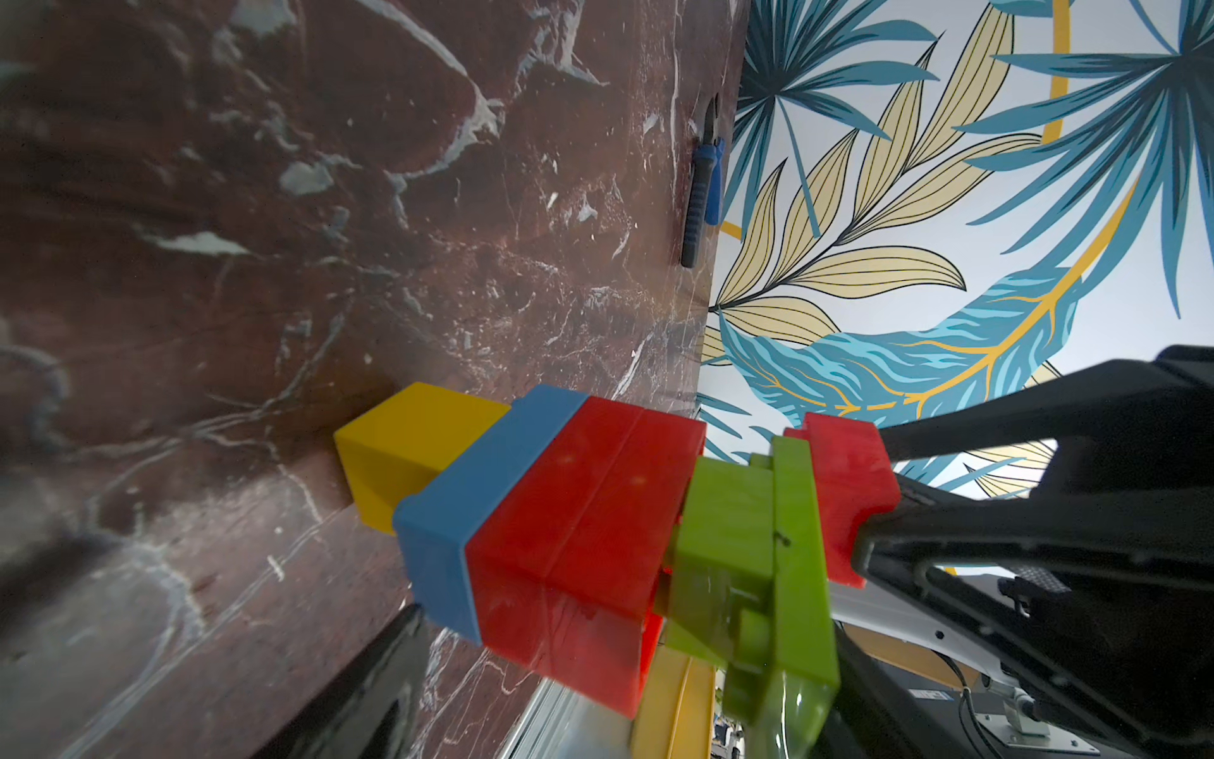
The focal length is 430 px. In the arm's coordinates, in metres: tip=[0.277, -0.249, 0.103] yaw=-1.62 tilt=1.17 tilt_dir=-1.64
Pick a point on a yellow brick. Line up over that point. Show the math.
Yellow brick: pixel (419, 431)
Spot straight below the gripper: (606, 618)
Offset right in the image ≈ 0.016 m (as if seen from straight overhead; perspective puts the point's pixel left of the landing spot)
Offset up in the image ≈ 0.021 m
Image right, in the arm's axes = (cos(yaw), sin(yaw)) = (cos(-1.62), sin(-1.62)) = (-0.049, -0.999)
Image up, in the arm's axes = (-sin(yaw), cos(yaw)) = (0.999, -0.049)
Move = offset right × image right + offset up × image up = 0.016 × (-0.049, -0.999) + 0.021 × (0.999, -0.049) = (0.020, -0.017) m
New position = tip + move = (0.277, -0.249) + (0.020, -0.017) = (0.297, -0.266) m
Length of the move = √(0.020² + (-0.017)²) = 0.026 m
Lined up already (within 0.02 m)? 0.026 ≥ 0.02, so no
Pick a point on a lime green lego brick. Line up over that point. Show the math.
Lime green lego brick: pixel (723, 546)
Spot straight below the gripper: (606, 618)
Offset right in the image ≈ 0.009 m
Offset up in the image ≈ 0.021 m
Image right, in the arm's axes = (cos(yaw), sin(yaw)) = (cos(-1.62), sin(-1.62)) = (-0.049, -0.999)
Image up, in the arm's axes = (-sin(yaw), cos(yaw)) = (0.999, -0.049)
Move = offset right × image right + offset up × image up = 0.009 × (-0.049, -0.999) + 0.021 × (0.999, -0.049) = (0.021, -0.010) m
New position = tip + move = (0.277, -0.249) + (0.021, -0.010) = (0.298, -0.259) m
Length of the move = √(0.021² + (-0.010)²) = 0.023 m
Lined up already (within 0.02 m)? 0.023 ≥ 0.02, so no
